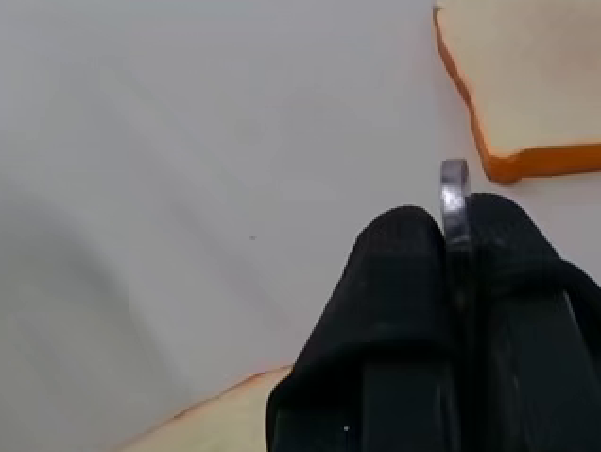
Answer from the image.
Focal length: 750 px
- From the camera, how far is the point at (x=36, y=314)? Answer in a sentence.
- Looking through the camera, the point at (x=36, y=314) is about 21.5 cm away.
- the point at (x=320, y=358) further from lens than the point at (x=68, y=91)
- no
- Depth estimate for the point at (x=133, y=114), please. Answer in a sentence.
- Seen from the camera, the point at (x=133, y=114) lies at a depth of 28.3 cm.
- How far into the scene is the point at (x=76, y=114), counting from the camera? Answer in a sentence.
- The distance between the lens and the point at (x=76, y=114) is 28.5 cm.
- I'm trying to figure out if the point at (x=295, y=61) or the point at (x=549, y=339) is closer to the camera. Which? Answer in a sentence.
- For the point at (x=295, y=61) versus the point at (x=549, y=339), closer to the camera is the point at (x=549, y=339).
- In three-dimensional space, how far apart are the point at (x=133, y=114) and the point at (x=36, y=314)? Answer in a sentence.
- The direct distance between the point at (x=133, y=114) and the point at (x=36, y=314) works out to 9.5 cm.
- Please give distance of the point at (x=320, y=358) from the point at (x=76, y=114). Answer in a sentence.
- Measured in 3D, the distance from the point at (x=320, y=358) to the point at (x=76, y=114) is 24.0 cm.
